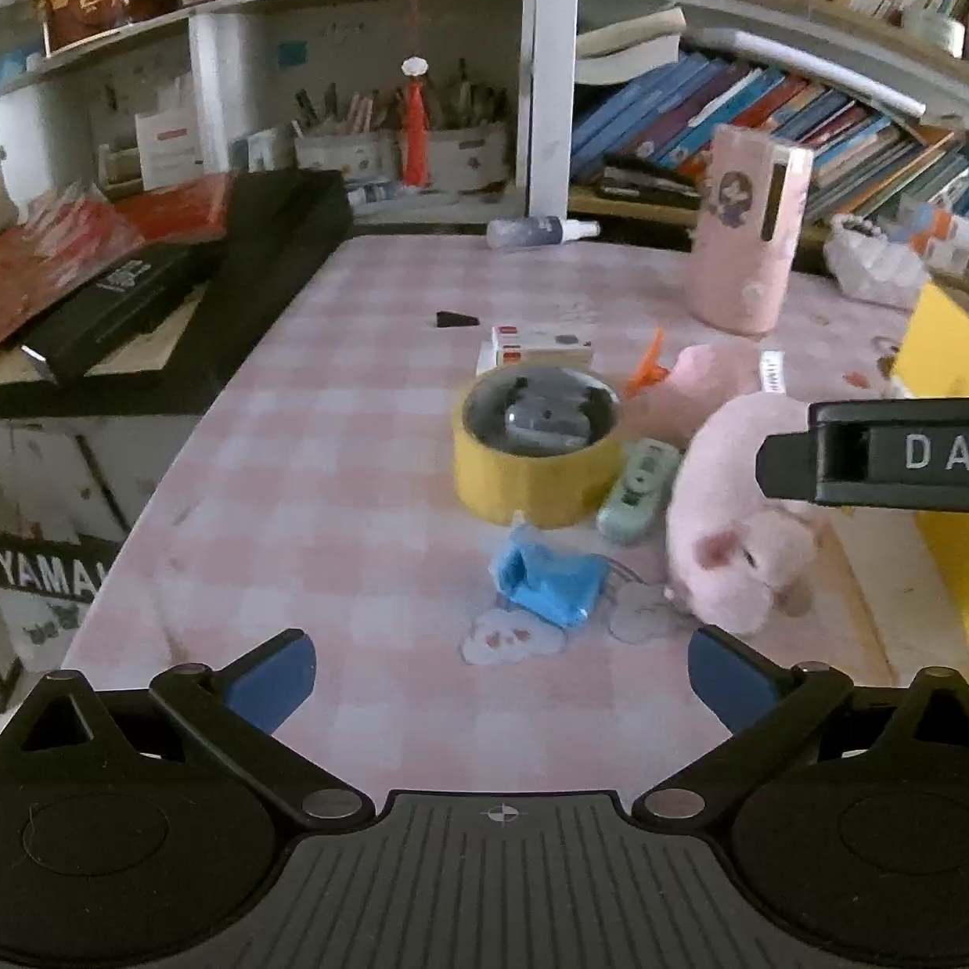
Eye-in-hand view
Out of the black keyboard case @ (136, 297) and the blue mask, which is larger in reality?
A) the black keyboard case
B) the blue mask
A)

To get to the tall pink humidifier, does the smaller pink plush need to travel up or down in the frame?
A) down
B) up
B)

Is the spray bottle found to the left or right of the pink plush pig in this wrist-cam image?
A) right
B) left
B)

